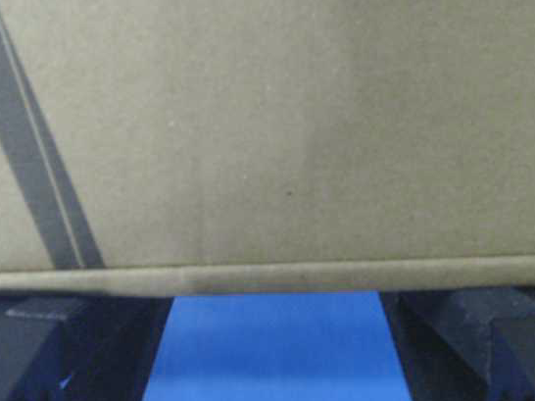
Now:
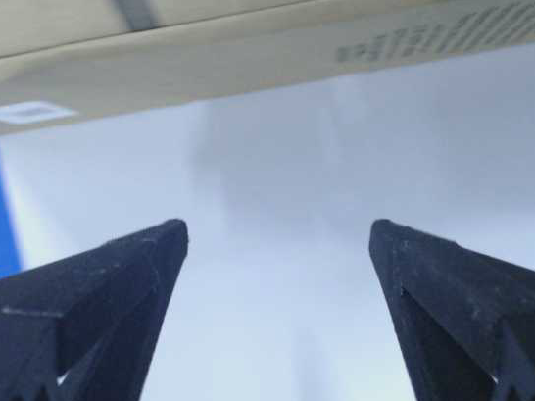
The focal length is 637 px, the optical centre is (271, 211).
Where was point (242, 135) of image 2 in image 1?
out of view
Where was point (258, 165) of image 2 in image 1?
out of view
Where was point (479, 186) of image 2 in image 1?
out of view
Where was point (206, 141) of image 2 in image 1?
out of view
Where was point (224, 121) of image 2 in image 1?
out of view
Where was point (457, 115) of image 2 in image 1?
out of view
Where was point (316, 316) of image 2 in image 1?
out of view
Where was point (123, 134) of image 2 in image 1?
out of view
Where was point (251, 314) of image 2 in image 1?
out of view
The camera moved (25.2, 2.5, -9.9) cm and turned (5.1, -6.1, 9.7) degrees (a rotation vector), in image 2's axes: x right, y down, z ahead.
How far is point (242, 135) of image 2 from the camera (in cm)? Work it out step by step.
Match in image 1: out of view, so can't triangulate
Depth ≈ 26.8 cm
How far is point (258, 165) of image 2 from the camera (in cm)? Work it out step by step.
Match in image 1: out of view, so can't triangulate
Depth ≈ 26.8 cm
